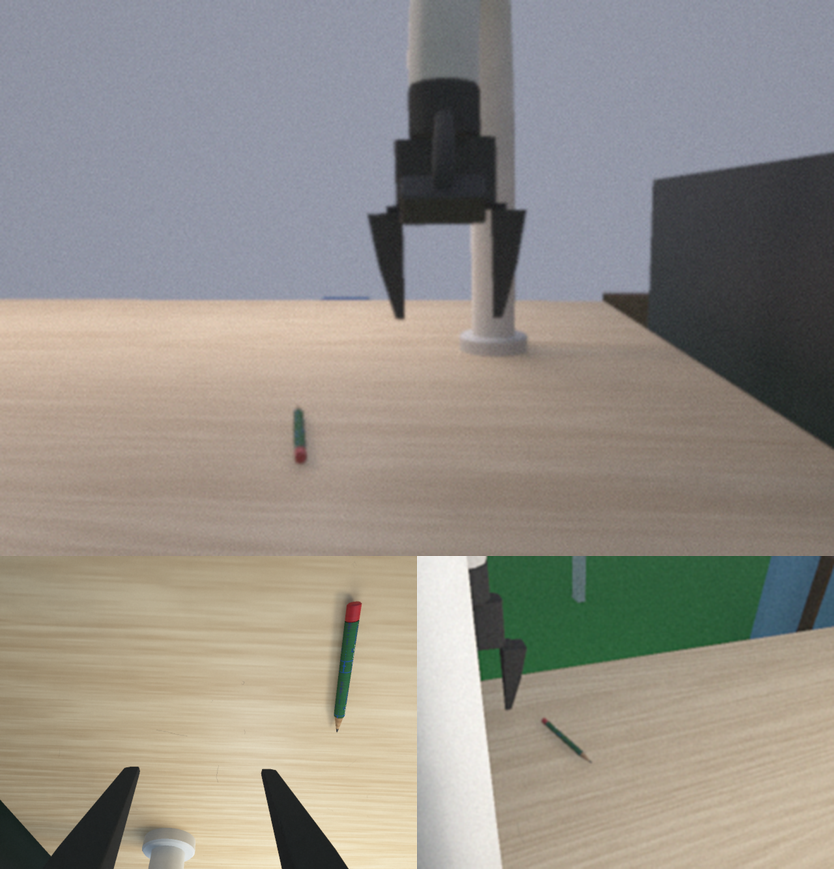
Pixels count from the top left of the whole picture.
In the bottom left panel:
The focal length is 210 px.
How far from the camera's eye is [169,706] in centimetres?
21.5

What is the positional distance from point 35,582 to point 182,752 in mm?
195

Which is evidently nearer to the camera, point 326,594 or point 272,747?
point 326,594

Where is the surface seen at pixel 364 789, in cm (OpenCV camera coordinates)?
(21.1, 10.4, 28.9)

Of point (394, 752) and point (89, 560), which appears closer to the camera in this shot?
point (89, 560)

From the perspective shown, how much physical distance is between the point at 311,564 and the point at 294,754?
18.6 centimetres

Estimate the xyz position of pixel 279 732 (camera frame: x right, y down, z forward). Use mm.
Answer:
(78, 22, 233)

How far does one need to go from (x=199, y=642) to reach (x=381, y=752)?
0.803 feet

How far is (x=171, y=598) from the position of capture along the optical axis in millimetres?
159

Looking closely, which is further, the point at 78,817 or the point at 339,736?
the point at 78,817

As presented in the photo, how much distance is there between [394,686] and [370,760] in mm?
102

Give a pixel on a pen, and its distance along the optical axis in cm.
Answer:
(346, 659), 17.6 cm

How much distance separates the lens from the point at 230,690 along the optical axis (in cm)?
20.4

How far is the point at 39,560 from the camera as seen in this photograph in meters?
0.15

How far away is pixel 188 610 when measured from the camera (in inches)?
6.46

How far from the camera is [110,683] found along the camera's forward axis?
0.20 metres

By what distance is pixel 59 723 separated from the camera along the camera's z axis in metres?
0.23

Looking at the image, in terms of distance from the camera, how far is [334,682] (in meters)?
0.20
